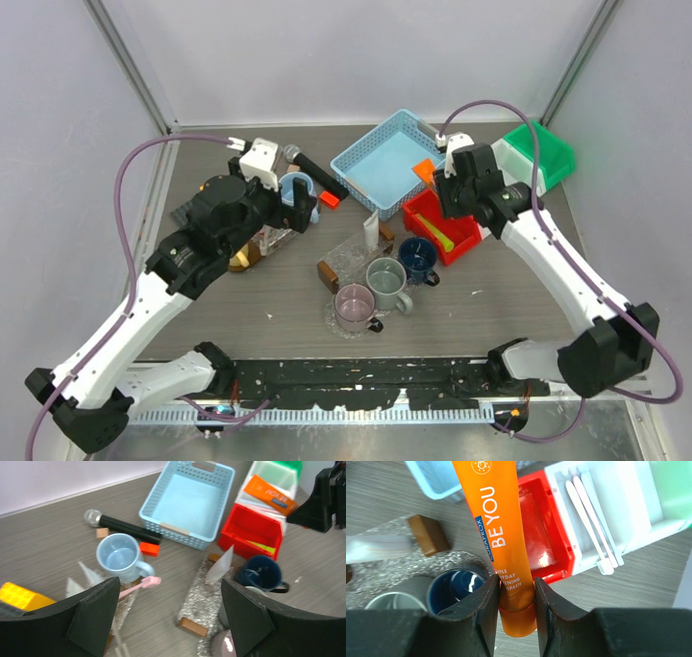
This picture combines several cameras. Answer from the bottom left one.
> In the left-right direction, how far is the blue tray located at (179,531) from the fingers?
right by 0.8 in
> how much further forward from the fingertips to the pink toothbrush located at (138,585)
about 3.4 in
> Compute the lateral displacement of the pink toothbrush located at (138,585) from the center of the fingertips.
left by 2.3 in
> Where is the pale blue mug located at (118,555) left-right relative to the gripper fingers, and how far?
left by 5.5 in
